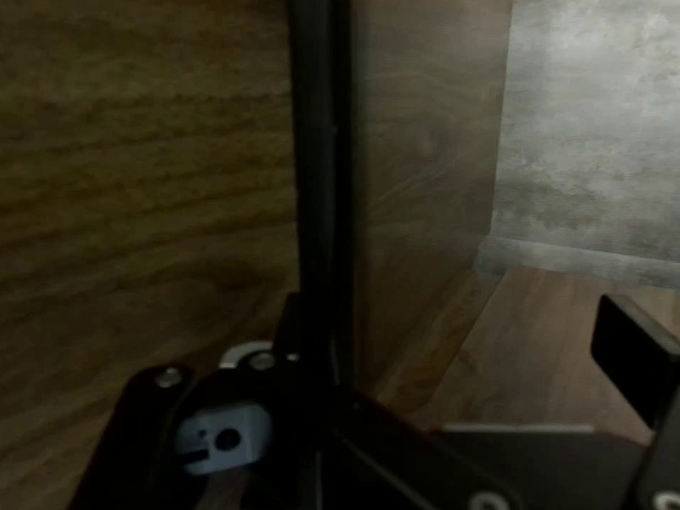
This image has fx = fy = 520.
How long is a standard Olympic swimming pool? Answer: 50 metres
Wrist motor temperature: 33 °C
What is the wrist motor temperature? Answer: 33 °C
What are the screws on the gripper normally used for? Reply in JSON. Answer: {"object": "screw", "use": "fastening parts together"}
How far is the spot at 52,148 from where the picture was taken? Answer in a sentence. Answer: The spot at 52,148 appears at a camera distance of 0.151 metres.
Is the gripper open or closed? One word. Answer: Open
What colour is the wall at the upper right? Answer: Mottled grey
